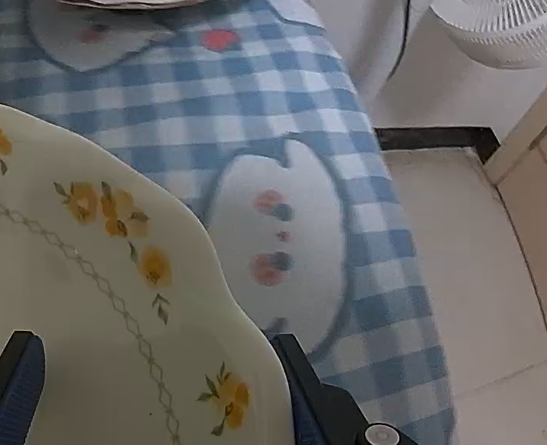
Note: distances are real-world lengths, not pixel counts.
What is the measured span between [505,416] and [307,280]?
1044 mm

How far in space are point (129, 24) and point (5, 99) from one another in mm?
89

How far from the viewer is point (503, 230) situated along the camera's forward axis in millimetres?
1202

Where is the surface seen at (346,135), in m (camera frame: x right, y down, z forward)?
(0.040, -0.045, 0.246)

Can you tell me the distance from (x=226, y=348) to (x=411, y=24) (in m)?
0.59

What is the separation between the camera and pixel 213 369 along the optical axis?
102mm

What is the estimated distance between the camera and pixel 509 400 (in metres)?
0.99

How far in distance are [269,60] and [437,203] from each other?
1025mm

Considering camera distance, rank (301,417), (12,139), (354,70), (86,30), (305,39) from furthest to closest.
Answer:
1. (354,70)
2. (305,39)
3. (86,30)
4. (12,139)
5. (301,417)

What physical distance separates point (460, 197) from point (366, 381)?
3.738ft

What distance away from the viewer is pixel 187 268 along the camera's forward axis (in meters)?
0.11

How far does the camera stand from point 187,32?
0.860 feet

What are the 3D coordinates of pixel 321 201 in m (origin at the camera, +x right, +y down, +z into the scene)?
(0.023, -0.010, 0.223)

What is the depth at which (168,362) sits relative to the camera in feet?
0.36

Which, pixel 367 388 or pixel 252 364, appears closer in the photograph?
pixel 252 364

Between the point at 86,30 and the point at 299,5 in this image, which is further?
the point at 299,5

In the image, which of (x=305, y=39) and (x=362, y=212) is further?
(x=305, y=39)

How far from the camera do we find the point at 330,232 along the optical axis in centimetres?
21.7

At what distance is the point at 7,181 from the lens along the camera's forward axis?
0.12 m

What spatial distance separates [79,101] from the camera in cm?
22.2

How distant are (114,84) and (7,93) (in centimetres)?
5.9

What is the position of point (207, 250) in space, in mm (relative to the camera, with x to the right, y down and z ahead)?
(-15, 6, 108)

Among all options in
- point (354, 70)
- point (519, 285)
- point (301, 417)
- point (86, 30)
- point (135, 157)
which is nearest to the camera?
point (301, 417)
